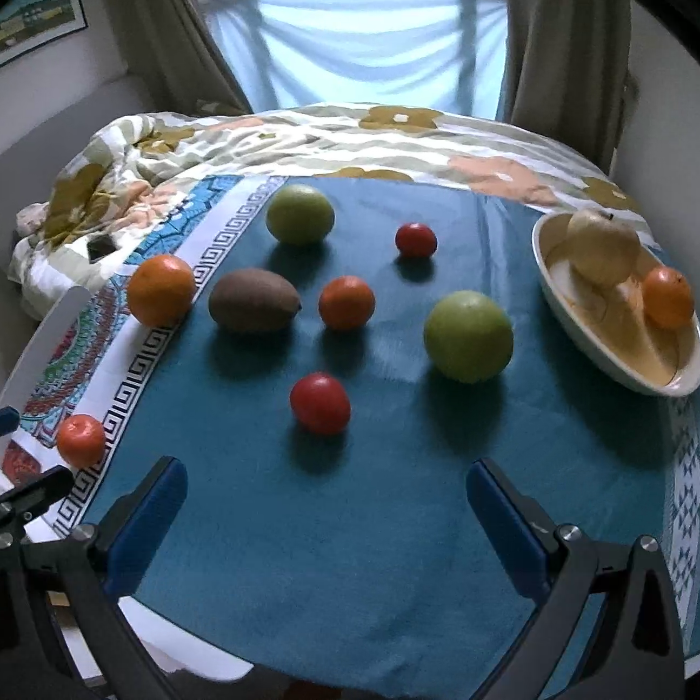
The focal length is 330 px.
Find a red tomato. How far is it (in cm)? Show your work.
Pixel: (319, 398)
Edges: (306, 376), (335, 433)
Apparent size = √((335 − 306)² + (433 − 376)²) = 64 px
Real size ≈ 3.4 cm
Depth = focal length × real size ÷ apparent size = 330 × 3.4 ÷ 64 = 17.5 cm
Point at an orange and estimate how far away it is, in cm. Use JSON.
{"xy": [160, 291], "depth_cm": 21.4}
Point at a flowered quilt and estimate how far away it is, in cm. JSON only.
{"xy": [139, 166], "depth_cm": 79.5}
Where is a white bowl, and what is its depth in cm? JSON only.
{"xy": [550, 230], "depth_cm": 22.4}
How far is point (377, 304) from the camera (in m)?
0.23
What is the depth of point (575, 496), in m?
0.14
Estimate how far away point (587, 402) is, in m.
0.17
